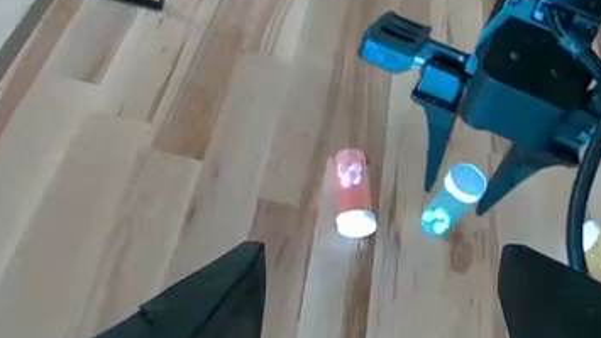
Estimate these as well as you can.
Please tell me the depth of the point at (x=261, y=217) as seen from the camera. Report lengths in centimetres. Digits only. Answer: 38.3
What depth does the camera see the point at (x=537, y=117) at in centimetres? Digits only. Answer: 26.4
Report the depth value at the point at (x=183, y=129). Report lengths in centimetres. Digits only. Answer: 41.2
